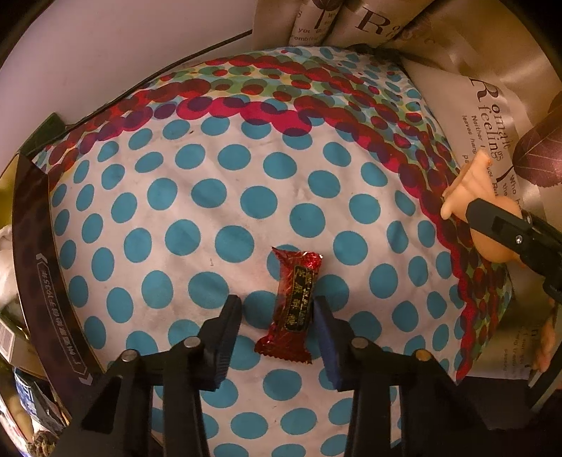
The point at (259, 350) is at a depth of 10.1 cm.
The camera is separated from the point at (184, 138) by 15.2 cm.
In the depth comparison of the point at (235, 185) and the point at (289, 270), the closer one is the point at (289, 270).
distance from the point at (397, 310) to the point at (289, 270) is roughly 8.8 cm
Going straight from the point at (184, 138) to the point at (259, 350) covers 16.1 cm.
